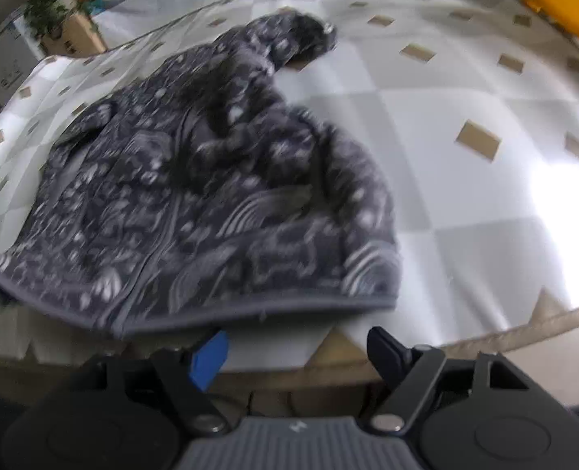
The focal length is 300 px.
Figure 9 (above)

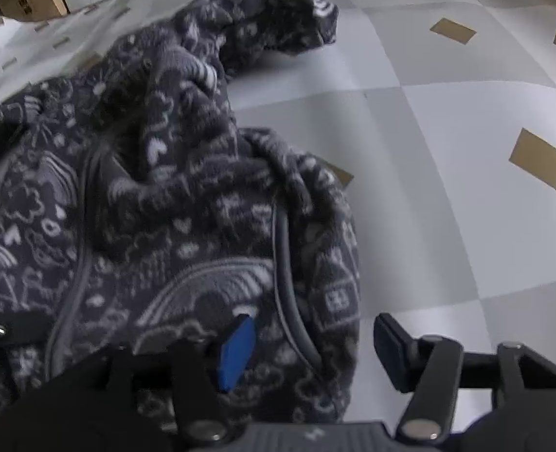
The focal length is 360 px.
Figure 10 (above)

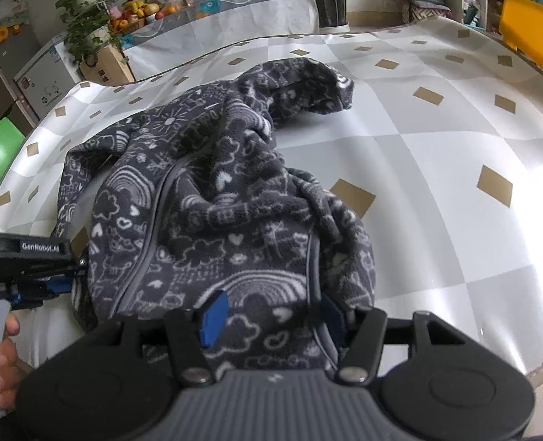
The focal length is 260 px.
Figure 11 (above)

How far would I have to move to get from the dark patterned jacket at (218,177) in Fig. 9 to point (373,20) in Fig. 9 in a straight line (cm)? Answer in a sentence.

The direct distance between the dark patterned jacket at (218,177) in Fig. 9 and point (373,20) in Fig. 9 works out to 49.1 centimetres.

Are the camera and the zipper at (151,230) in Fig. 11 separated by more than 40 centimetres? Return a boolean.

false

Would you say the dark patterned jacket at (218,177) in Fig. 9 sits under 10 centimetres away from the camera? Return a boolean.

false

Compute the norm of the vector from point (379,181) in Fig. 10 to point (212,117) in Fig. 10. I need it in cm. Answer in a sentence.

The segment joining point (379,181) in Fig. 10 and point (212,117) in Fig. 10 has a length of 11.1 centimetres.

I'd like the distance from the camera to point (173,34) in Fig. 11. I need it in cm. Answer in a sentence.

Looking through the camera, point (173,34) in Fig. 11 is about 125.6 centimetres away.

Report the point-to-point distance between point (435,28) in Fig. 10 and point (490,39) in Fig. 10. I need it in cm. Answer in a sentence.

The estimated distance from point (490,39) in Fig. 10 to point (435,28) in Fig. 10 is 6.2 centimetres.

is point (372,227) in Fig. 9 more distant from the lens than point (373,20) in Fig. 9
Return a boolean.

false

